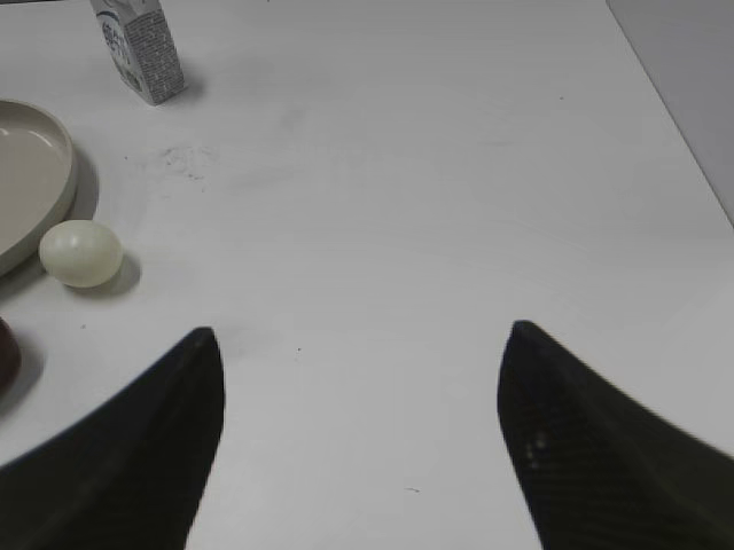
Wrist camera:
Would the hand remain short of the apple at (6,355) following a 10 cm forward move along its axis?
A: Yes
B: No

A

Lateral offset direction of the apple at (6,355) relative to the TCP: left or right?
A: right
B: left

B

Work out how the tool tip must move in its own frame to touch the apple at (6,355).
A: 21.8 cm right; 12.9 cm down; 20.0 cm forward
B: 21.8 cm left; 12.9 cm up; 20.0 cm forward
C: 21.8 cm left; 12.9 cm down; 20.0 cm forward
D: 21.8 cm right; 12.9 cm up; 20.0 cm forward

C

